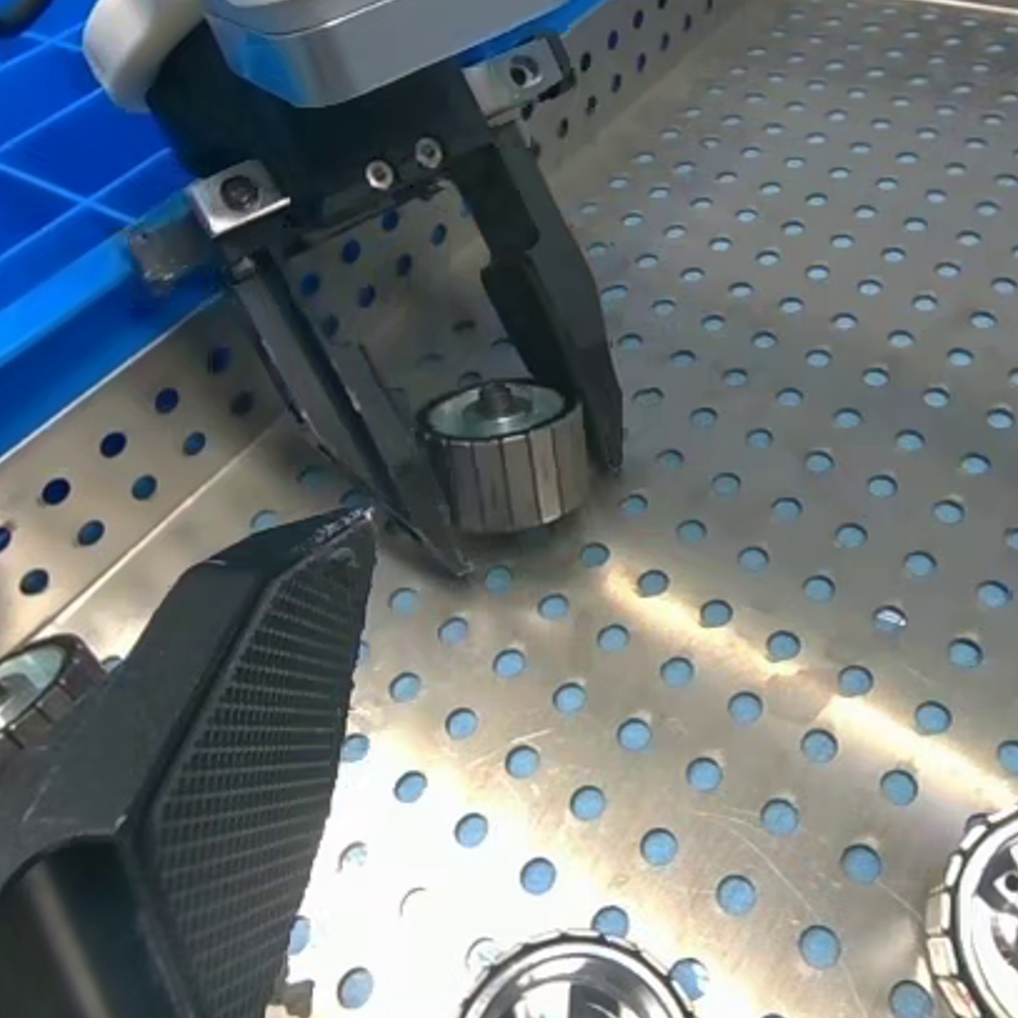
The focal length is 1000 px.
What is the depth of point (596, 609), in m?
0.225
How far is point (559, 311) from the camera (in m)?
0.229
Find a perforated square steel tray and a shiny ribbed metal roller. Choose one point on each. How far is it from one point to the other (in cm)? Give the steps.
Perforated square steel tray: at (986, 201), depth ≈ 31.9 cm
Shiny ribbed metal roller: at (506, 441), depth ≈ 21.7 cm
Gap in the image plane ≈ 16.4 cm
Depth gap = 31.9 - 21.7 = 10.2 cm
Straight-line distance = sqrt(gap in the image plane^2 + depth gap^2) = sqrt(16.4^2 + 10.2^2) = 19.3 cm
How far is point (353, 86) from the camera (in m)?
0.129
